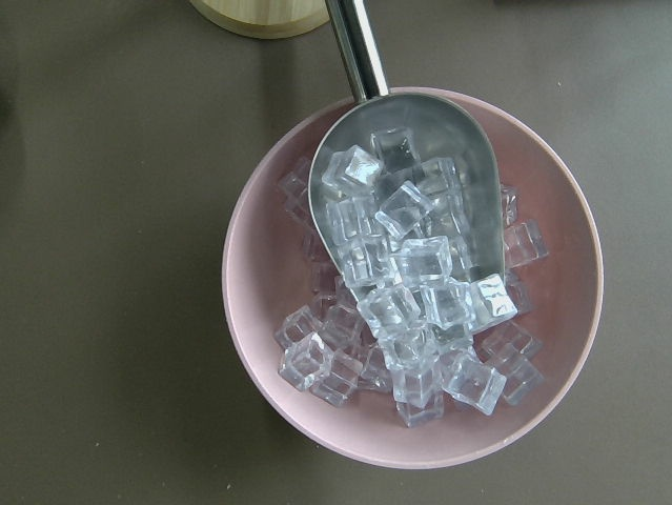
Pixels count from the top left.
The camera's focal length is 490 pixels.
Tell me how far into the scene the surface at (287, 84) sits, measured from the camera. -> ~36.0 cm
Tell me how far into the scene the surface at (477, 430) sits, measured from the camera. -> ~26.6 cm
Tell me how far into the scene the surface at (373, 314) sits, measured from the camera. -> ~26.1 cm
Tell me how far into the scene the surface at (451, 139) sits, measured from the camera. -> ~25.7 cm
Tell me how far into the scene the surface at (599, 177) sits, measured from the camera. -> ~35.4 cm
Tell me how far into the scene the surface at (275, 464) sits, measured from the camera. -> ~34.2 cm
